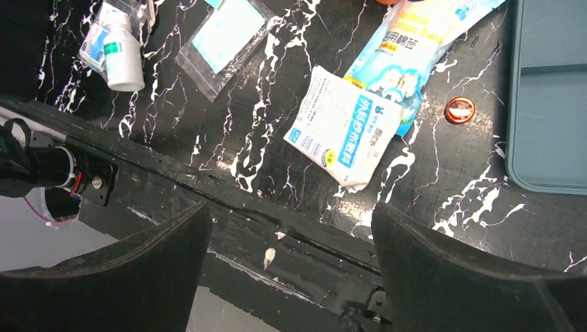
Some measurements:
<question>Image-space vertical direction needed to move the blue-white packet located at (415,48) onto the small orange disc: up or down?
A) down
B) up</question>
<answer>A</answer>
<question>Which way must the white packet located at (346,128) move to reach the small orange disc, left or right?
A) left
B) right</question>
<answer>B</answer>
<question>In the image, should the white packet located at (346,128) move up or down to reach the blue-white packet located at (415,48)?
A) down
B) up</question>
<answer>B</answer>
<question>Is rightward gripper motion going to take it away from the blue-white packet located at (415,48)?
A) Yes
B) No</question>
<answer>B</answer>
